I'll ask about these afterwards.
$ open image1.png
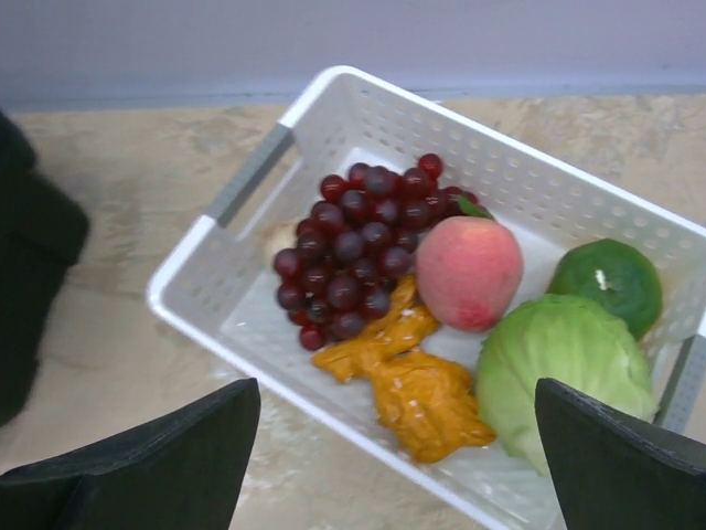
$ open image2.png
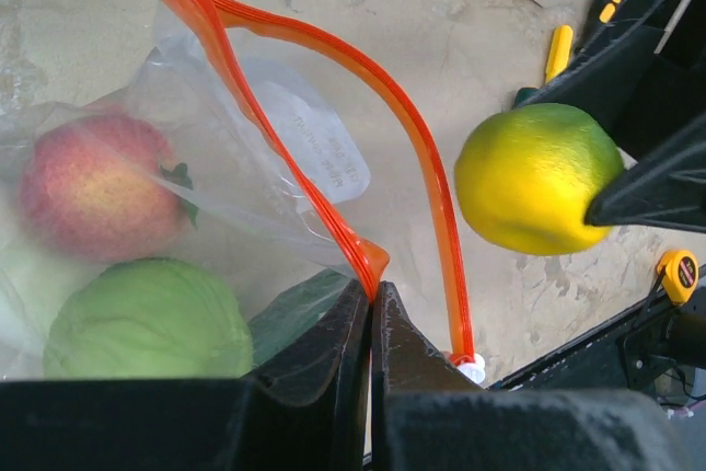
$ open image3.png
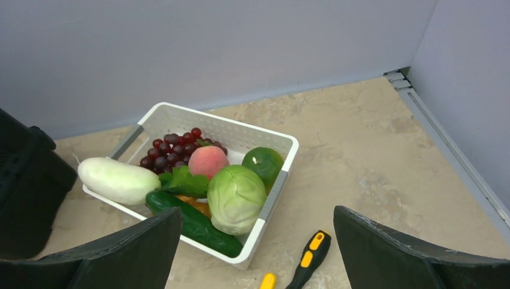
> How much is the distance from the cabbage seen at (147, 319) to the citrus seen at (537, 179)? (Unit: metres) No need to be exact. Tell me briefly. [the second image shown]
About 0.18 metres.
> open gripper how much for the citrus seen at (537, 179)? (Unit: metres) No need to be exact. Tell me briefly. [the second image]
Something like 0.06 metres.
